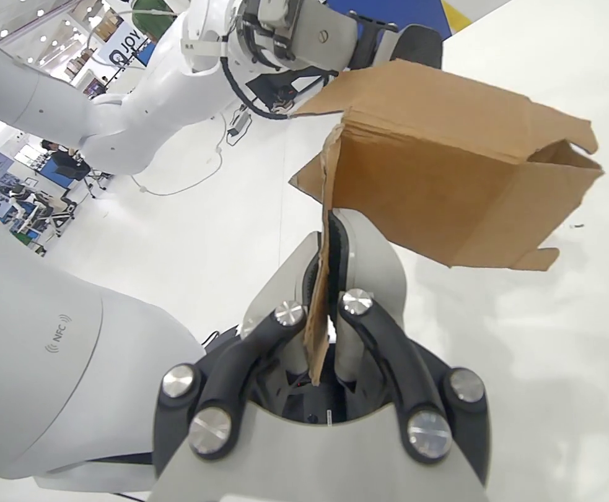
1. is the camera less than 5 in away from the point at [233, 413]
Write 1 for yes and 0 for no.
1
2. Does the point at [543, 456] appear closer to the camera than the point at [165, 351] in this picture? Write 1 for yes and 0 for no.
1
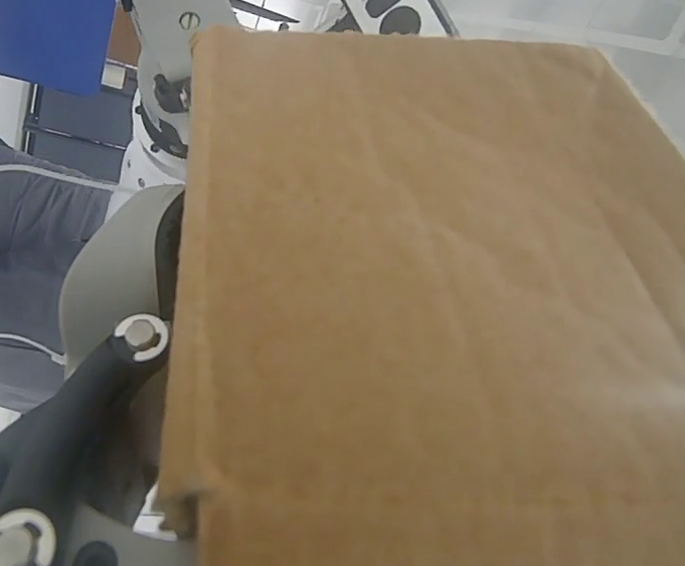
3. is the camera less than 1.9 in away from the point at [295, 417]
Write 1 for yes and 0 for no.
0
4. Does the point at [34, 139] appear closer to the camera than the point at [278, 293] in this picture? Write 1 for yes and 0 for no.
0
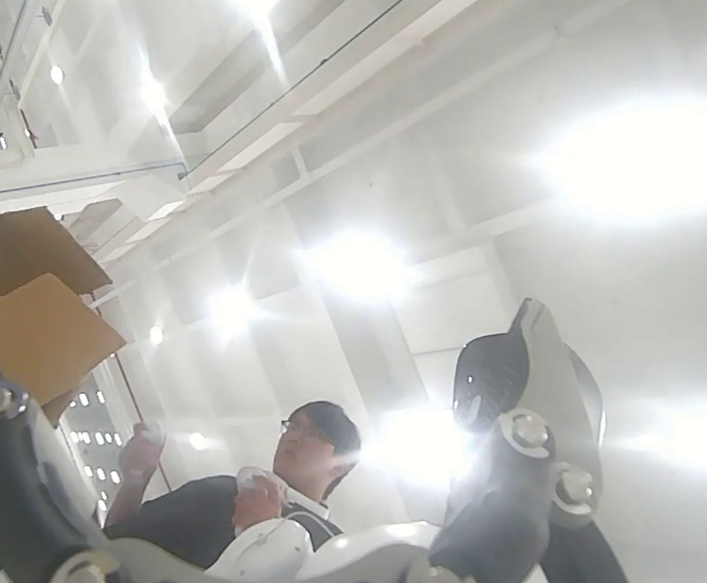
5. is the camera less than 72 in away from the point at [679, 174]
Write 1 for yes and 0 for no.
0
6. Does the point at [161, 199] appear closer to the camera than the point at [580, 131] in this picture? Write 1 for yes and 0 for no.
0
